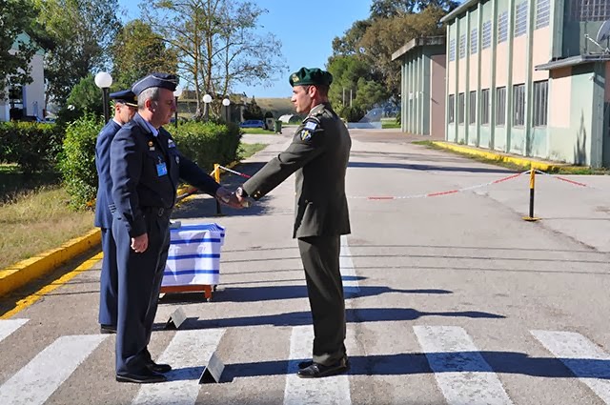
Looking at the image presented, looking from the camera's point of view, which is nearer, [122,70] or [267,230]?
[267,230]

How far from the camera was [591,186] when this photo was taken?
700 inches

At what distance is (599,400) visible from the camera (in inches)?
181

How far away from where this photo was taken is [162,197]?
4.91 metres

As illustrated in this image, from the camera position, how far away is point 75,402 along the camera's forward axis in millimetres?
4648

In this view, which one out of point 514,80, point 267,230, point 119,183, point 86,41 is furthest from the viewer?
point 86,41

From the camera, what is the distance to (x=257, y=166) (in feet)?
85.3

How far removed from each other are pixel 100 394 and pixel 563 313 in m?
4.16

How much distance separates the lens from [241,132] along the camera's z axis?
28.8 metres

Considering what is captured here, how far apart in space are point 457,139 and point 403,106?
22688 millimetres

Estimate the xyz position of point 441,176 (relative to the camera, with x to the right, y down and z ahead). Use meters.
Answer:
(3.98, -0.75, 21.48)

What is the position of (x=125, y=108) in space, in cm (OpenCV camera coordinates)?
(-144, -75, 591)

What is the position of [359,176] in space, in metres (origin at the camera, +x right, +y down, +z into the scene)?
(1.58, -0.74, 21.31)

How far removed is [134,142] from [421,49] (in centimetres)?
5010

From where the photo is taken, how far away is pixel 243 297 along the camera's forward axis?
7277mm

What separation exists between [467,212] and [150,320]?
9238 millimetres

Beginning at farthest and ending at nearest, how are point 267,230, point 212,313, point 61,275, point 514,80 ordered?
point 514,80 → point 267,230 → point 61,275 → point 212,313

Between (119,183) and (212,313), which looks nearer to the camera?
(119,183)

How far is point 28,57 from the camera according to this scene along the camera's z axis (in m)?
22.1

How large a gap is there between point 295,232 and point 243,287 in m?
2.90

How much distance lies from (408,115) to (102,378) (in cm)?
5695

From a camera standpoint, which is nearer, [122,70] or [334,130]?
[334,130]

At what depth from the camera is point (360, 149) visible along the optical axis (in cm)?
3778
